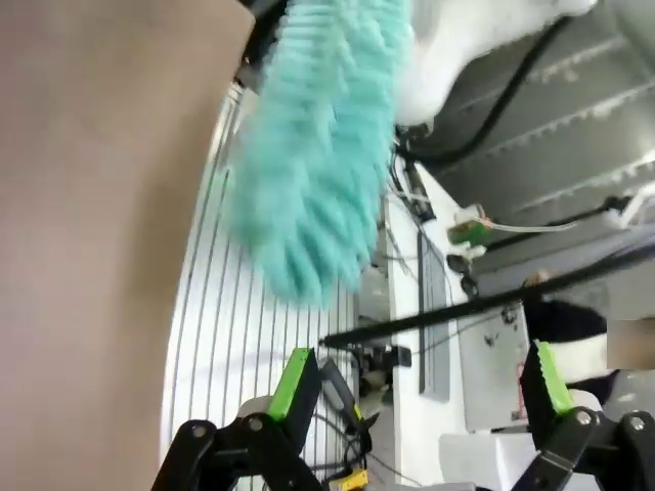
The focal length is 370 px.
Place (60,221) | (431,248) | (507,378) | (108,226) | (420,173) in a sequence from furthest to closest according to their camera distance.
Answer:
(420,173) > (431,248) > (507,378) > (108,226) > (60,221)

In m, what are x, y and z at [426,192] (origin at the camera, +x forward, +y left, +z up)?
(1.133, -0.312, 0.184)

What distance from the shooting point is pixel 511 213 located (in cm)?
278.4

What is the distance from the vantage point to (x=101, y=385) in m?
0.288

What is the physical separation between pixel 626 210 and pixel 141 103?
4.461ft

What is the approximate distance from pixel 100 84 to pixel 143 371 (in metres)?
0.341

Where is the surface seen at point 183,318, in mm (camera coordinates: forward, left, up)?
(534, 220, -103)

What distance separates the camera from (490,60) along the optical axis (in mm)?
3150

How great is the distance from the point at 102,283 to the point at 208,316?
0.262 m

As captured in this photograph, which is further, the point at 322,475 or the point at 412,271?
the point at 412,271

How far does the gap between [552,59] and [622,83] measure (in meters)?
0.731

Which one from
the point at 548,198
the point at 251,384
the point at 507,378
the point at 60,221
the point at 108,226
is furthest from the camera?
the point at 548,198

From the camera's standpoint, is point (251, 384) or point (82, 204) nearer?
point (82, 204)

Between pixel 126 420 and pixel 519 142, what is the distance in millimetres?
3338

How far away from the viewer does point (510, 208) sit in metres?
2.801

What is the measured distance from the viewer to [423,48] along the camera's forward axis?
1.700ft

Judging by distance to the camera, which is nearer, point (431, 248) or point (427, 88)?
point (427, 88)

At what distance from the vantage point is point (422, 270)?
96.9cm

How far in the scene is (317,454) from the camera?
63.4 cm

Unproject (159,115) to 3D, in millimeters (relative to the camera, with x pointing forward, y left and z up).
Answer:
(426, 218, 177)

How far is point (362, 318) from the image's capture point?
0.861 metres

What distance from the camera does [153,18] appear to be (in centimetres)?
44.5

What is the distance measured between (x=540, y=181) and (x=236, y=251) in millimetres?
2822
